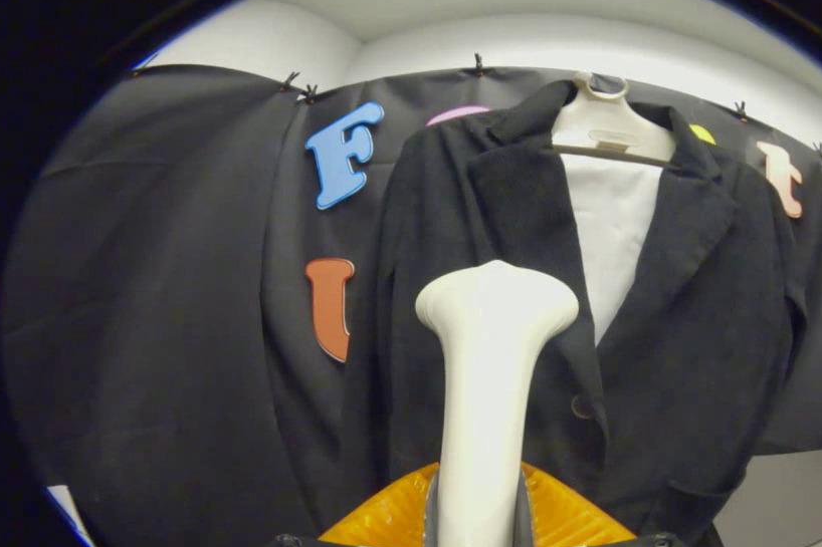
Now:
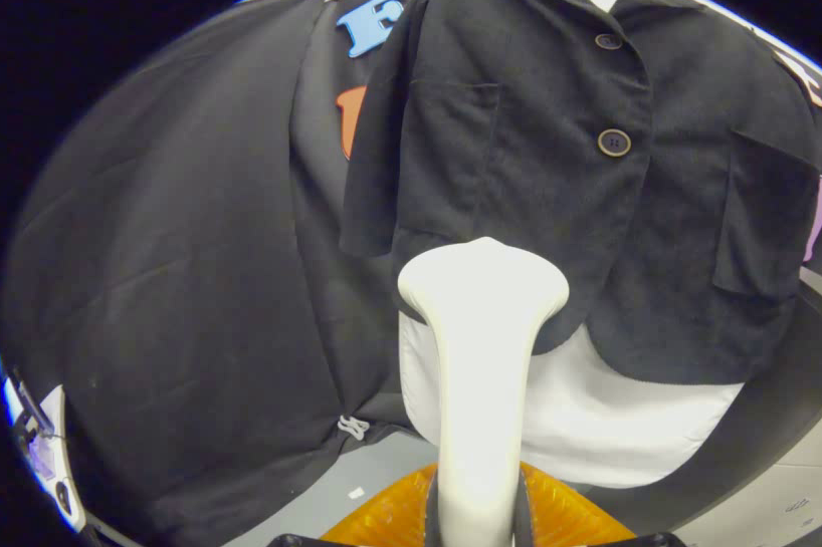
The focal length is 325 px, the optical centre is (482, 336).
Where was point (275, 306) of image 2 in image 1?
[260, 473]
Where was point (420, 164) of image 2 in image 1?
hidden
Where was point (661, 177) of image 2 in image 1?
hidden
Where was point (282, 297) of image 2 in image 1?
[266, 466]
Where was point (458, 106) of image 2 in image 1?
hidden
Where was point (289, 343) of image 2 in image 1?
[275, 502]
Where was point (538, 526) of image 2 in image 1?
on the gripper
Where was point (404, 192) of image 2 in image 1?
hidden
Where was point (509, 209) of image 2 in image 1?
out of view
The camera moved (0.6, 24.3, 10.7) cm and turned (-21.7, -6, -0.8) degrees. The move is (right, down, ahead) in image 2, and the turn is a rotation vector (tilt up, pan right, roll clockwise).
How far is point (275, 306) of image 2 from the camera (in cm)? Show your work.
Same point in image 1: (260, 473)
Lens distortion: too large to triangulate
Estimated depth ~ 75.8 cm
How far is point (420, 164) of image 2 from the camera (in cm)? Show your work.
Same point in image 1: hidden, so can't triangulate
Estimated depth ~ 21.7 cm
